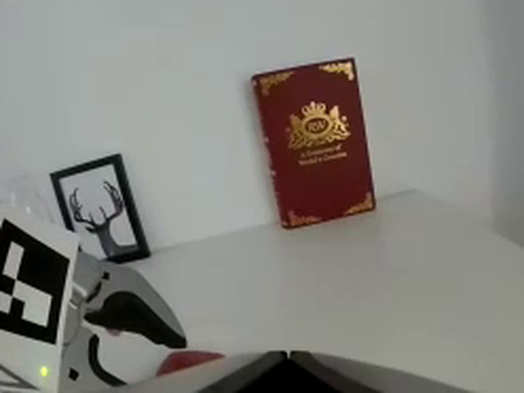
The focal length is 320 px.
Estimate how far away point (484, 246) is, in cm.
39.2
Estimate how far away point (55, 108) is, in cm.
50.5
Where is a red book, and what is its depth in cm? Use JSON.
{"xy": [313, 123], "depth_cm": 53.2}
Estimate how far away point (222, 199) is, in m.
0.590
